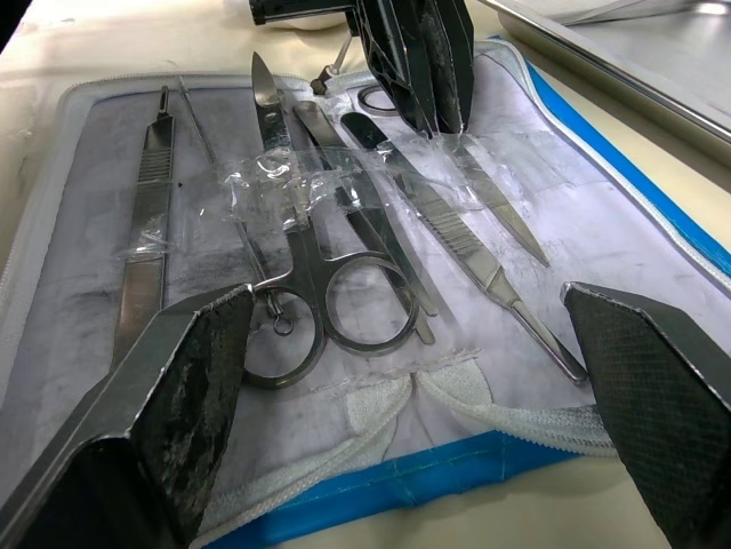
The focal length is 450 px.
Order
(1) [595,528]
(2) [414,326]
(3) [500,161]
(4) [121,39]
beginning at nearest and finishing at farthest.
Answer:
(1) [595,528], (2) [414,326], (3) [500,161], (4) [121,39]

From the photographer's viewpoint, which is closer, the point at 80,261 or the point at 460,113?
the point at 80,261

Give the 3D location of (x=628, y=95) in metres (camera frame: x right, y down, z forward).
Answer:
(0.094, -0.062, 0.157)

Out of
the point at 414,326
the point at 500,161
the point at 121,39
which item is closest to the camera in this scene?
the point at 414,326

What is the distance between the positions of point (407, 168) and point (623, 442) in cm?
8.8

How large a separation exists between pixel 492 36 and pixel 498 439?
188 millimetres

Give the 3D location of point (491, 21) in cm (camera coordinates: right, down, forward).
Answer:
(6.1, -12.0, 21.3)

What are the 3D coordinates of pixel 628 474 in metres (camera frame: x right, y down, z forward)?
(0.046, 0.035, 0.077)

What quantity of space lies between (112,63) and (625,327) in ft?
0.723

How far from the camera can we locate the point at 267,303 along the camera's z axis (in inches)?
3.99

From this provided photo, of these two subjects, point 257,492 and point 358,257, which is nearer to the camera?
point 257,492

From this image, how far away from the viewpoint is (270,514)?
0.240 feet

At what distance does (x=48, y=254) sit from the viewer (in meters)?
0.113

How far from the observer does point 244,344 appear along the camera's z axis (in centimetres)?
9.0

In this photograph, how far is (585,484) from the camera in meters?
0.077

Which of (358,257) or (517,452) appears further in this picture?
(358,257)

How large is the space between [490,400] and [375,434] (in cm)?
2.2

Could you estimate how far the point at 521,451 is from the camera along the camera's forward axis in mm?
79

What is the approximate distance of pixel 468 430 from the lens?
0.264 ft

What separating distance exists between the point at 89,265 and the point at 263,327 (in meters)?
0.048

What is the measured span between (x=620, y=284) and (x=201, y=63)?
0.184m

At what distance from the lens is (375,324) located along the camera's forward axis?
0.324ft

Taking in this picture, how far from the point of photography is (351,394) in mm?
88
